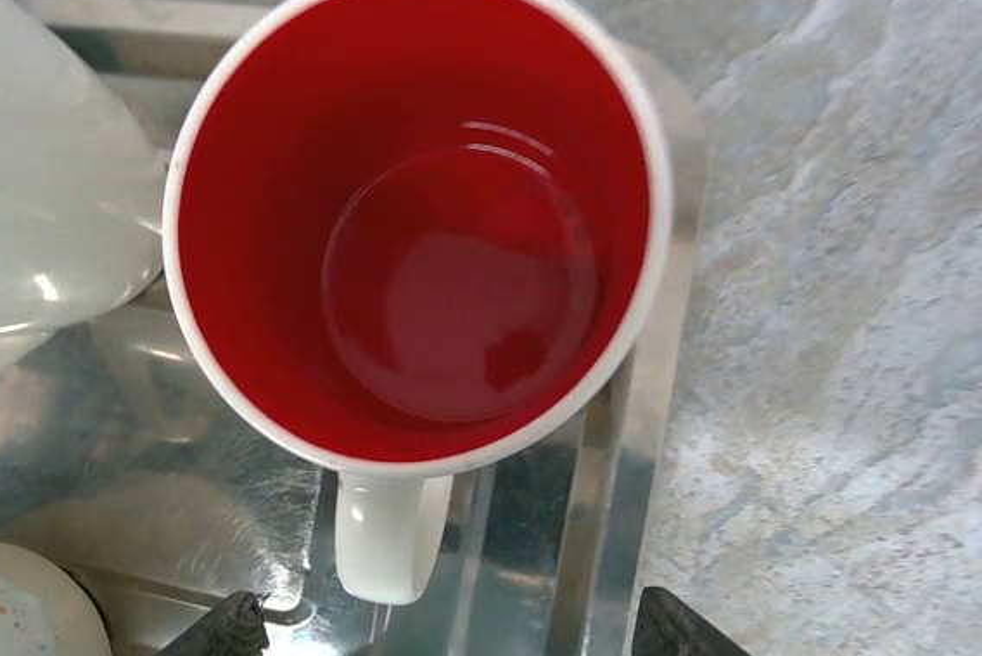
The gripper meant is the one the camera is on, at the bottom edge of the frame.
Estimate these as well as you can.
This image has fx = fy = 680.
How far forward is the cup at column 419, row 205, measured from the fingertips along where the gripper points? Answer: 4.3 in more.
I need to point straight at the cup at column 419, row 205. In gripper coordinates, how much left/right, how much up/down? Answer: It's 0.3 in left and 1.4 in up in the gripper's frame.
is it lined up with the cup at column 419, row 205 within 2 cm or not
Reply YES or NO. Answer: NO.
